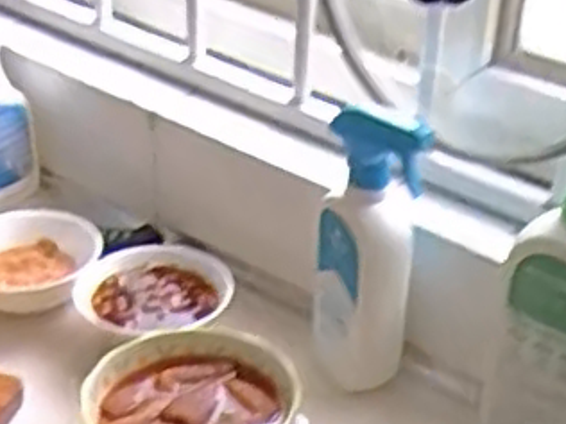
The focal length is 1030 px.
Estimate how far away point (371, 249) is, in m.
0.76
